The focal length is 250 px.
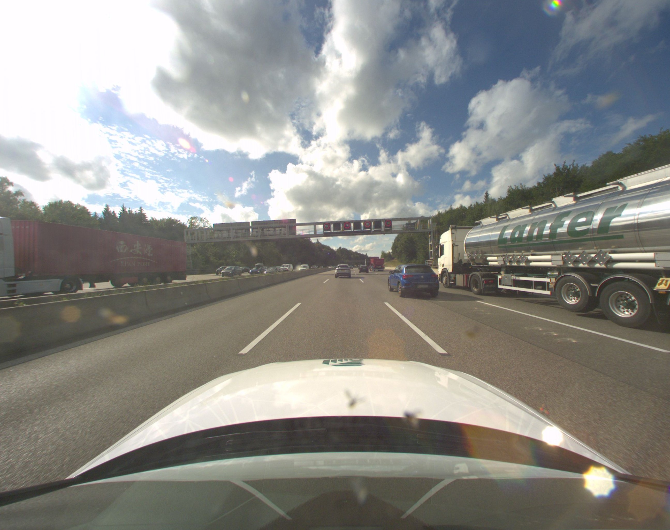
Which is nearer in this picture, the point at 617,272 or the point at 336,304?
the point at 617,272

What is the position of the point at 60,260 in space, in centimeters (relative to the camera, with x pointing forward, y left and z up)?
(1418, 1580, 19)

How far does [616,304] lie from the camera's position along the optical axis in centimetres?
602

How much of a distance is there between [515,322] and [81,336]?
10.3m

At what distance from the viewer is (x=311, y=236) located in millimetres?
48922

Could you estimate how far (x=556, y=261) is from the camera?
25.9 ft

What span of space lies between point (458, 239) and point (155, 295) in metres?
14.3

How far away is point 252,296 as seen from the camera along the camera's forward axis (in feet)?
41.5

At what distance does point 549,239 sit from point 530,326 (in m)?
3.76

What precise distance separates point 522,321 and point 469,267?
27.4ft

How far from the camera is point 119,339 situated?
5.43m

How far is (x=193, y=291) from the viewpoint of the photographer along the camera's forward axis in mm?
10452

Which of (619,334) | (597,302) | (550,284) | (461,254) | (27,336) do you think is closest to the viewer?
(27,336)

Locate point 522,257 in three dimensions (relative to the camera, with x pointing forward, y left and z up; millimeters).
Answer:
(9305, -6788, 233)

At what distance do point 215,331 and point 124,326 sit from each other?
272cm

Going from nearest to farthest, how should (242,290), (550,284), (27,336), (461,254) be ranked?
(27,336)
(550,284)
(461,254)
(242,290)

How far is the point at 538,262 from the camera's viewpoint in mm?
8604

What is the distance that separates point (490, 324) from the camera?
6163mm

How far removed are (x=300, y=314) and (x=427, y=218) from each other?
4375 centimetres

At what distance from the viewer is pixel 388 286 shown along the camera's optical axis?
17.7 meters

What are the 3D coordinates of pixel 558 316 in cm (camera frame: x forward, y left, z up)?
(698, -611, -145)

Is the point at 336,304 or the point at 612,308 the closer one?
the point at 612,308

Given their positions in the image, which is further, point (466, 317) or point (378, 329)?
point (466, 317)
